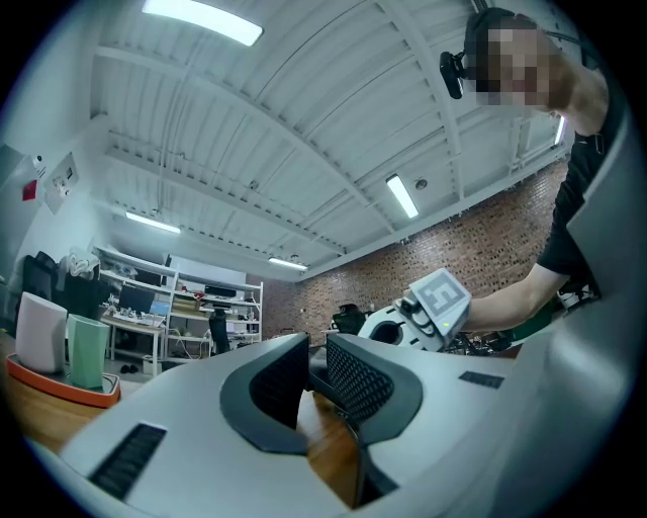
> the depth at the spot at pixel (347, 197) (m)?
approximately 2.73 meters
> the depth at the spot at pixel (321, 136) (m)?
approximately 1.66 meters
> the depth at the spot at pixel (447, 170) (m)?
approximately 2.13 meters
